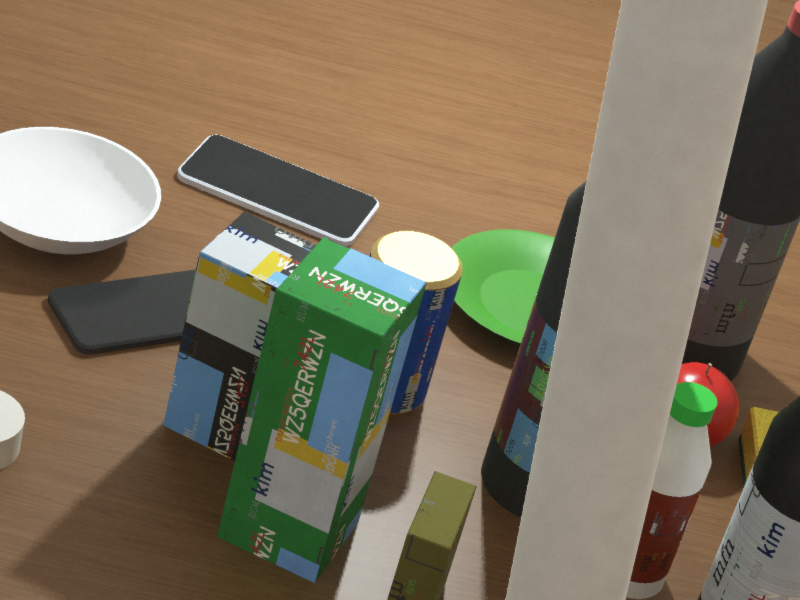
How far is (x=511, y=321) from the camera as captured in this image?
178.3cm

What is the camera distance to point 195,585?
148.4cm

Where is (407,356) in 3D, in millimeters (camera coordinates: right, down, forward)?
(5, 40, 1629)

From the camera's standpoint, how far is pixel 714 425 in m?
1.676

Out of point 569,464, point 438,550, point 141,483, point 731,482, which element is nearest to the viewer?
point 569,464

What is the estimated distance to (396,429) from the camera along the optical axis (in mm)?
1654

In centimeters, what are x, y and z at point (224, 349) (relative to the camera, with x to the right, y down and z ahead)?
(-11.7, 3.3, 154.3)

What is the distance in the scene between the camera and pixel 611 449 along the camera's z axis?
114.6cm

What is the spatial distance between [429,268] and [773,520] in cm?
31.5

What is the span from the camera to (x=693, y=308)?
1115 millimetres

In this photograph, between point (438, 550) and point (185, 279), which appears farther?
point (185, 279)

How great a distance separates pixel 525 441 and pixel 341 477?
0.173 meters

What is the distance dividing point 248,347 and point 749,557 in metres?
0.355

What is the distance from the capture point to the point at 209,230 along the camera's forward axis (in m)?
1.798

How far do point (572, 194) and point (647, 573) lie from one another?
0.862 ft

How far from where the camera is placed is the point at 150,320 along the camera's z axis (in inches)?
66.07

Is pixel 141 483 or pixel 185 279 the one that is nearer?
pixel 141 483
